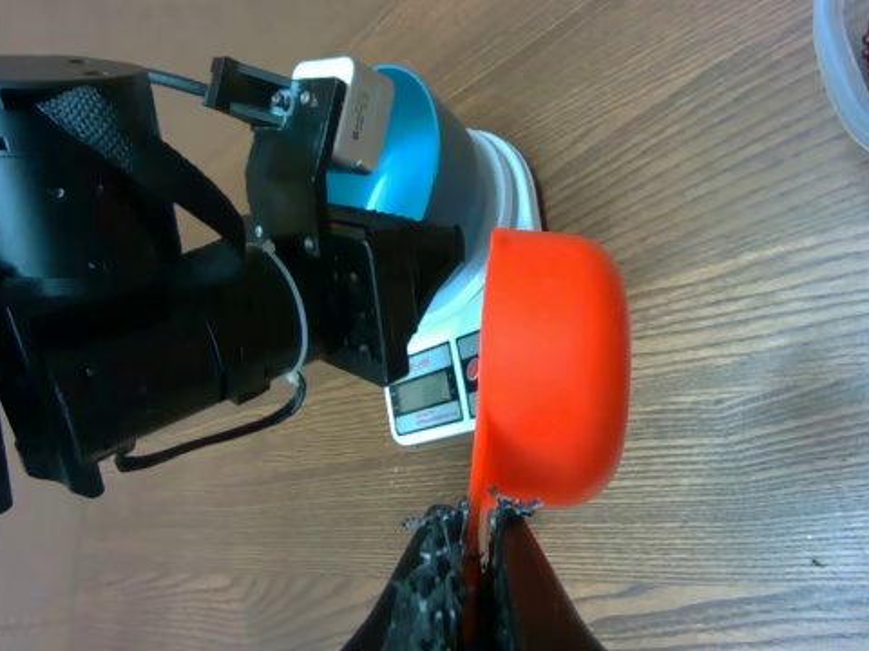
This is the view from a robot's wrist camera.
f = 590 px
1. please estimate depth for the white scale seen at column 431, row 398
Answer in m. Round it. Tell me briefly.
Around 0.41 meters.
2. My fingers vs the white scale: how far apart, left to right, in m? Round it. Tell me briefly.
0.04 meters to the left.
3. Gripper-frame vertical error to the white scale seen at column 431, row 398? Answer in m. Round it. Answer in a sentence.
Move the gripper 0.15 meters down.
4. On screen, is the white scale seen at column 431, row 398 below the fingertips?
No.
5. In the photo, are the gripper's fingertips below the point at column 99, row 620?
No.
